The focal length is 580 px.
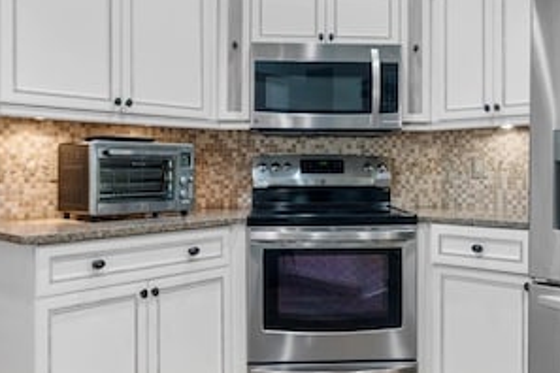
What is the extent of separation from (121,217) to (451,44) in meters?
1.84

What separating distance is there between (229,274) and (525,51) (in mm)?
1738

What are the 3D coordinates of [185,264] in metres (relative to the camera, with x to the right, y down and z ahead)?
(-0.40, 0.33, 2.51)

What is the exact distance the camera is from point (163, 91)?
280 cm

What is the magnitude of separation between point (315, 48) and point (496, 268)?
1.38 m

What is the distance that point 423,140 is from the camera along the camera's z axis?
10.9ft

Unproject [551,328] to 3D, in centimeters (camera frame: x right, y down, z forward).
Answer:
(101, 53, 210)

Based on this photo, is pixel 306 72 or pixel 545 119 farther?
pixel 306 72

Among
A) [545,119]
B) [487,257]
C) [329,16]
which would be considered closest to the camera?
[545,119]

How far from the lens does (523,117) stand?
2679mm

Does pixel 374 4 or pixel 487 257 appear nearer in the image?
pixel 487 257

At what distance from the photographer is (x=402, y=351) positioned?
8.87 ft

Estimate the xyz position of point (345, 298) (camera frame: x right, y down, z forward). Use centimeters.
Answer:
(32, 53, 271)

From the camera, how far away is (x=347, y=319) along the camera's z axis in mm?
2701

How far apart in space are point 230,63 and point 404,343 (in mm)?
1638

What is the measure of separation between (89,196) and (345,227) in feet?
3.67

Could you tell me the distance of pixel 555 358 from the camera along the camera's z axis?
208 centimetres

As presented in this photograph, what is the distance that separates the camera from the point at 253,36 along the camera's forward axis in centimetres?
299

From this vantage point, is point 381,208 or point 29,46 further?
point 381,208

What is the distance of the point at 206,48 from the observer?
295 centimetres

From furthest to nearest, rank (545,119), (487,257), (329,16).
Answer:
1. (329,16)
2. (487,257)
3. (545,119)

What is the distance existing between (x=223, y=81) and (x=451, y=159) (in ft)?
4.45

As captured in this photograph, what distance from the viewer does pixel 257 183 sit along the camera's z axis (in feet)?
10.2
